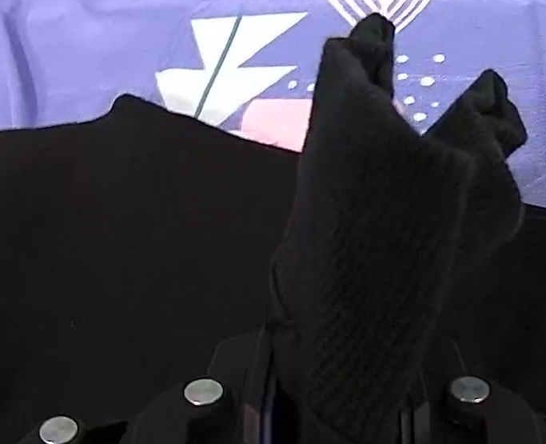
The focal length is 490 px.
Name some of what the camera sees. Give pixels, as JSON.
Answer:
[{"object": "pants", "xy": [377, 228]}]

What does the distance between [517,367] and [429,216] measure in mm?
124

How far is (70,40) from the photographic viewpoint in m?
0.383

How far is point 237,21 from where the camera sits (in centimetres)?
33.2

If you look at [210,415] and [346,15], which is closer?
[210,415]

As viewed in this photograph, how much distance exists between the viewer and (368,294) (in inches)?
2.97

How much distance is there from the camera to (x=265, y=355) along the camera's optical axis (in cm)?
9.1

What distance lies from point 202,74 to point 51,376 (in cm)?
20.8

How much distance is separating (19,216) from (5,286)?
44 millimetres

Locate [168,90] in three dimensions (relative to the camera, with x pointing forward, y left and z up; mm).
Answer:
(316, 71, 86)

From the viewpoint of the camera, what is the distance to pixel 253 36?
0.320m

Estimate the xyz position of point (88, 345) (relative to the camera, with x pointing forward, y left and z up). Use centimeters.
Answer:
(22.0, 8.9, -6.0)

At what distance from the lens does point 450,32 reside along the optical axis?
10.65 inches

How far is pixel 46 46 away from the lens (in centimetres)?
39.3

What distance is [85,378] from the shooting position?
212 millimetres

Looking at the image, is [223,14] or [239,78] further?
[223,14]

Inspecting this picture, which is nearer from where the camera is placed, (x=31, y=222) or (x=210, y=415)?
(x=210, y=415)

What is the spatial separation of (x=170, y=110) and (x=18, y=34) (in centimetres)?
26.8
